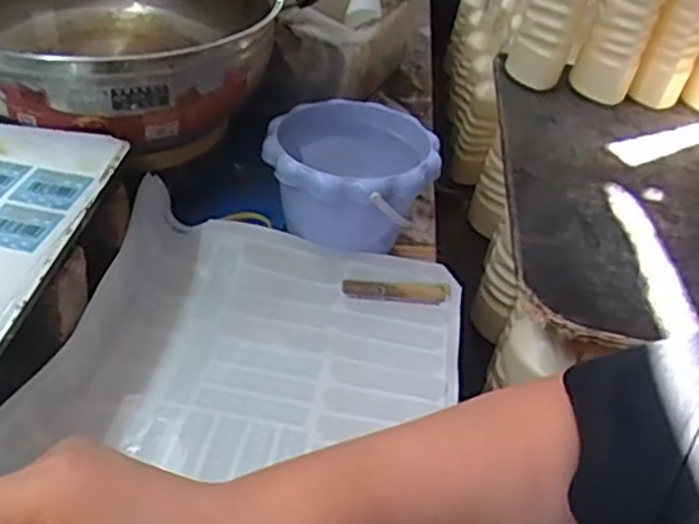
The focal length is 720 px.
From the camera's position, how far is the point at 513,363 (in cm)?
75.8

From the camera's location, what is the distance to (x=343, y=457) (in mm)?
337

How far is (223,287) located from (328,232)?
0.11 metres

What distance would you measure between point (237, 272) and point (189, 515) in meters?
0.39

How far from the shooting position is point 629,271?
27.93 inches

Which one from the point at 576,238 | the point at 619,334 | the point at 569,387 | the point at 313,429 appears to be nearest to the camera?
the point at 569,387

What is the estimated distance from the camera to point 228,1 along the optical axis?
0.76m

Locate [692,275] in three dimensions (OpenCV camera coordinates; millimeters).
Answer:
(332, 13, 719)

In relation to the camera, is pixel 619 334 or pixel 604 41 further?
pixel 604 41

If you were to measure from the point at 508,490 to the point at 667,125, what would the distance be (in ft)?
2.57

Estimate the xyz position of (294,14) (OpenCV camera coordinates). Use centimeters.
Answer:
(-5.8, -25.9, 74.8)

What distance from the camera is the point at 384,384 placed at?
573 mm

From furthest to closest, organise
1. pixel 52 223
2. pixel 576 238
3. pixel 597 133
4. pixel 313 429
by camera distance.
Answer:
pixel 597 133, pixel 576 238, pixel 313 429, pixel 52 223

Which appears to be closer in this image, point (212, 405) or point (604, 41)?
point (212, 405)

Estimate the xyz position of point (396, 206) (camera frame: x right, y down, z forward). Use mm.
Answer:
(40, -47, 609)

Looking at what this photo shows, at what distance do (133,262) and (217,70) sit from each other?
7.01 inches

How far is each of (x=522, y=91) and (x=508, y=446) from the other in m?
0.78

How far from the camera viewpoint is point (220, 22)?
793 mm

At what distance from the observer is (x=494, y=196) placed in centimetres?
117.2

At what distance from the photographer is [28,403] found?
0.48 meters

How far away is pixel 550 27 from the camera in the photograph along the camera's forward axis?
1.00 meters

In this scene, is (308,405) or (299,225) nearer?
(308,405)

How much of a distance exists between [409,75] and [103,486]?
0.92 m
